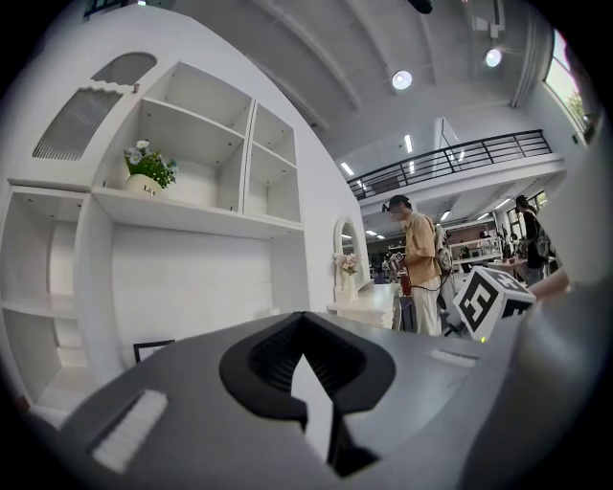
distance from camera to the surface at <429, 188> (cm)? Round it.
The z-distance from the camera to the surface at <429, 188> is 293 cm.
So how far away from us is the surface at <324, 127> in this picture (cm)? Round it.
The depth of the surface at <324, 127> is 426 cm.
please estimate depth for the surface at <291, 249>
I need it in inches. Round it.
The surface at <291, 249> sits 26 in from the camera.
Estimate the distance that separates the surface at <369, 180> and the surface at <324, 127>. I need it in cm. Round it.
The distance from the surface at <369, 180> to the surface at <324, 127> is 246 cm.
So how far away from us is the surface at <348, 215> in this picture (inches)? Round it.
The surface at <348, 215> appears at a camera distance of 63 in.
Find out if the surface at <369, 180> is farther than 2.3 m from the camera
Yep
